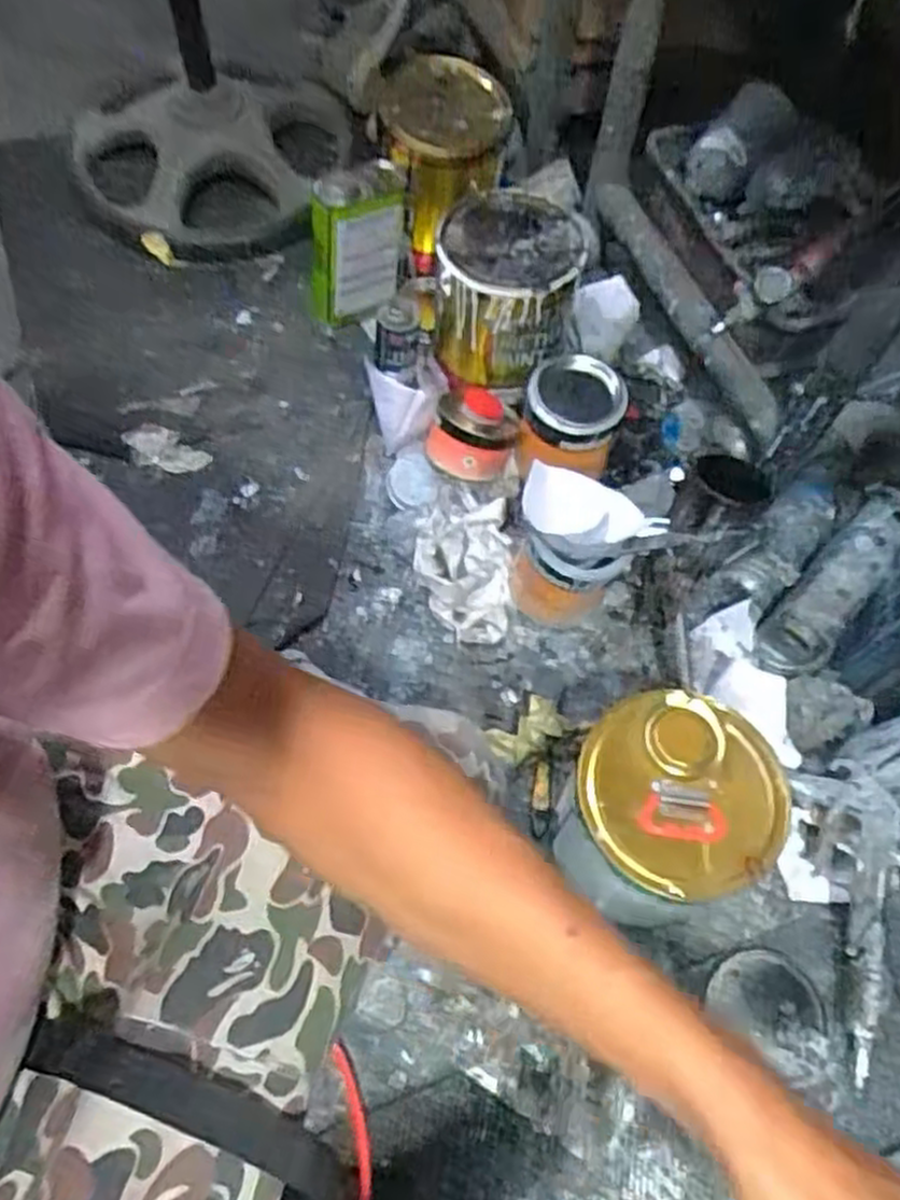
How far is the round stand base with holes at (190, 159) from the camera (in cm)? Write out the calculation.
Edge pixels: (72, 169), (349, 155)
Actual size ≈ 40.8 cm
Size in pixels = sqrt((349 - 72)^2 + (169 - 155)^2) = 277 px
Focal length ≈ 820 px
Distance from the camera = focal length * actual size / size in pixels = 820 * 40.8 / 277 = 120.8 cm
